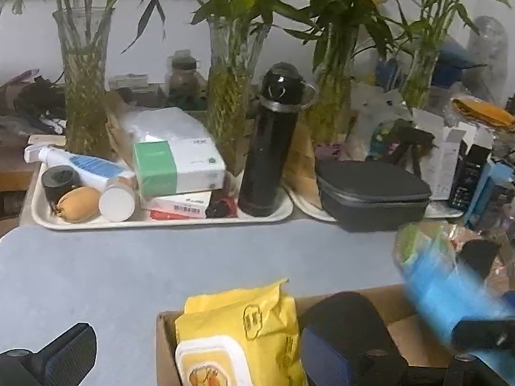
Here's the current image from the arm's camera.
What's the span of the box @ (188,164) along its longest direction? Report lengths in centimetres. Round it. It's about 13 cm long.
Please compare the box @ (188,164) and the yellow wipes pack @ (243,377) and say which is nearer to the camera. The yellow wipes pack sits closer.
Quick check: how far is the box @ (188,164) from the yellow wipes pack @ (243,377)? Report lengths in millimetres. I'd say 444 mm.
